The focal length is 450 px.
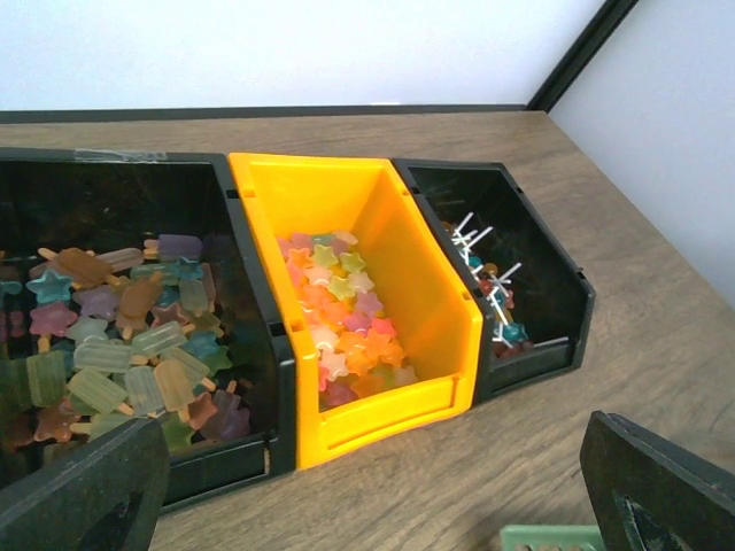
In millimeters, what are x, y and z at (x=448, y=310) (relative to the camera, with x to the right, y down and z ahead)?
(48, 20, 283)

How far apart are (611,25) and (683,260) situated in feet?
1.168

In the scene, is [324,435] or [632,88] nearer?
[324,435]

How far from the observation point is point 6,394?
0.202 metres

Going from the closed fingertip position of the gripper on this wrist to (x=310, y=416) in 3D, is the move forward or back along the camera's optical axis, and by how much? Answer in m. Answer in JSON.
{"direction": "forward", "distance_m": 0.124}

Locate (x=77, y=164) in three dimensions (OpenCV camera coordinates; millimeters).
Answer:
(-147, -57, 222)

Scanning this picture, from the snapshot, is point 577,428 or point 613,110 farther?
point 613,110

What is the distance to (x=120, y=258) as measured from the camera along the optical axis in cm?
27.4

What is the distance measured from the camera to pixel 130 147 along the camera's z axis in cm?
34.6

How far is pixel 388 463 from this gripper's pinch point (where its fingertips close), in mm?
201

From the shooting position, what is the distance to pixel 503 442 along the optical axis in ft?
1.055

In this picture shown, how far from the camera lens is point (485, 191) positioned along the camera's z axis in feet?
1.326

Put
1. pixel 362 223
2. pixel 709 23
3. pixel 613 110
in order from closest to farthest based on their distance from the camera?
pixel 362 223, pixel 709 23, pixel 613 110

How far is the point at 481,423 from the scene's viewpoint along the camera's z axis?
324mm

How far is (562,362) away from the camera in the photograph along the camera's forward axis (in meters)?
0.342

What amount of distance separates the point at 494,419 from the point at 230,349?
7.69 inches

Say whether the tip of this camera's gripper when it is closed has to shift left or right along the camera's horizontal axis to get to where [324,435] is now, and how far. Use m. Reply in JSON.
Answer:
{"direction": "left", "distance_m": 0.025}

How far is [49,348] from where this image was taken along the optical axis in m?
0.230

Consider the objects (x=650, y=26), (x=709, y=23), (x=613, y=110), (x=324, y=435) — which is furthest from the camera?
(x=613, y=110)

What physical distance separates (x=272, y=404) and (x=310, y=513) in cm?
7.7

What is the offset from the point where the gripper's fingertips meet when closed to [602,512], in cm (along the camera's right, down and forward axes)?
(4.4, 1.1, -0.8)

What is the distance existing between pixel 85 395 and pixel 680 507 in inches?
9.69

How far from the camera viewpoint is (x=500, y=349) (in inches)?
13.84

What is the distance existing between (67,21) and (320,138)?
8.48 inches

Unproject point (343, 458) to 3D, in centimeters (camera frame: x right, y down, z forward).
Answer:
(-1.7, 10.8, 27.0)

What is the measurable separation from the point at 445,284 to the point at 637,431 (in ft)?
0.671

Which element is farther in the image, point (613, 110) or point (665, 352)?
point (613, 110)
